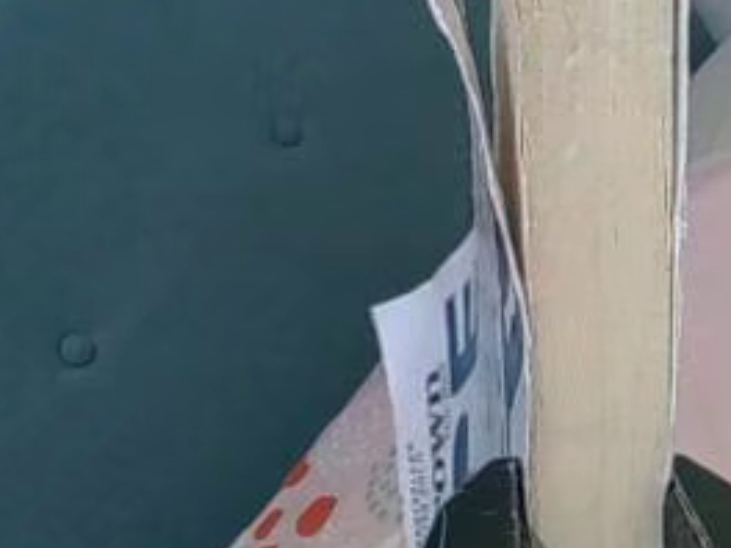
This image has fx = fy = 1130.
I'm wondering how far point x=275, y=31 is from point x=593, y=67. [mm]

762 mm

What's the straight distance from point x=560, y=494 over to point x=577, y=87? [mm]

41 mm

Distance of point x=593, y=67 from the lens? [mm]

113 mm

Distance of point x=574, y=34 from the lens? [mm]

114 mm

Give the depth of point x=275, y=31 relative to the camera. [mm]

854 mm

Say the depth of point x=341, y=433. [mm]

719 mm

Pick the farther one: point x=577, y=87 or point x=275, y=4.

point x=275, y=4

